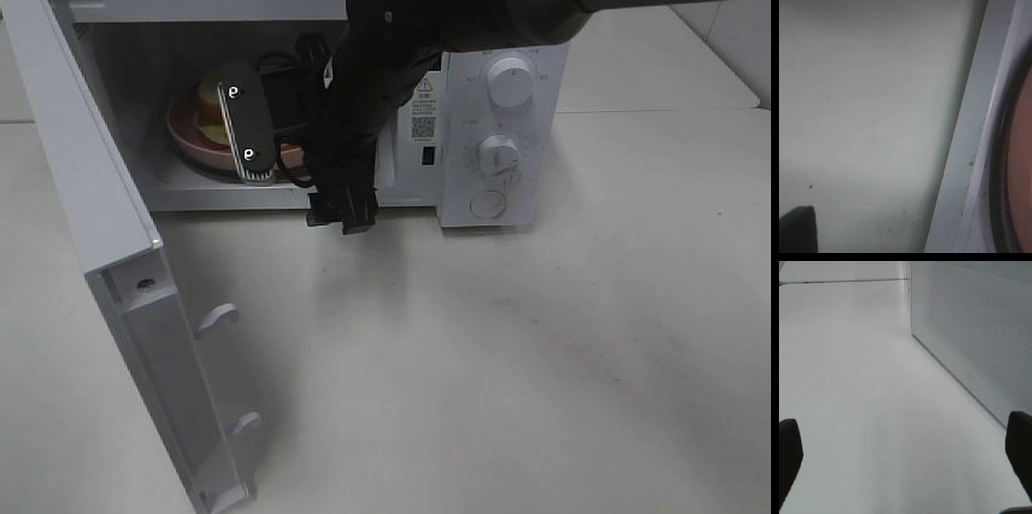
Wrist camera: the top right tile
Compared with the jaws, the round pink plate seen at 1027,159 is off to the right.
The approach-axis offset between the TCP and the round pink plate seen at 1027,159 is 6 centimetres.
